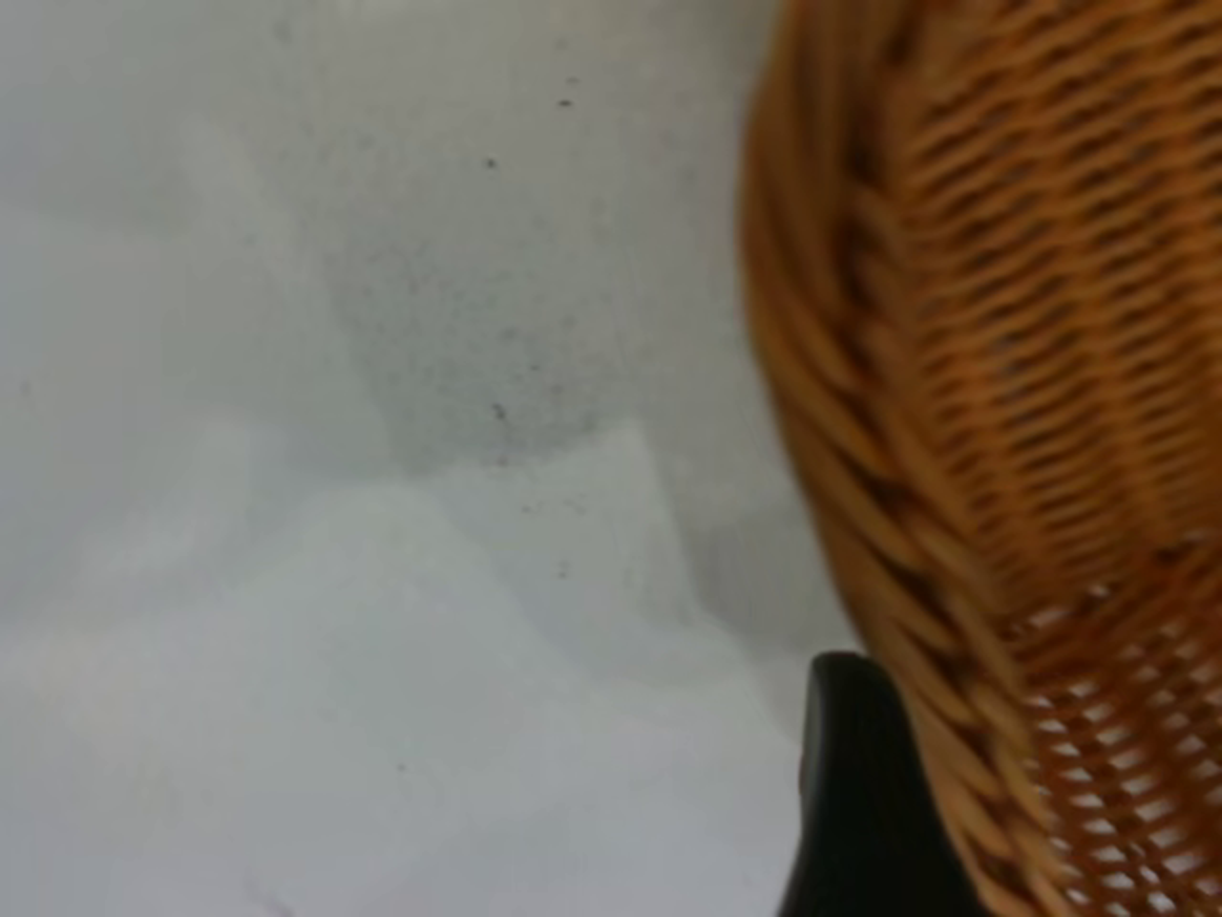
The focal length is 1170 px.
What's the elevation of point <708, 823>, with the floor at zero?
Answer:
Its height is 0.0 cm.
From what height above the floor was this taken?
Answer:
The camera is at 19.2 cm.
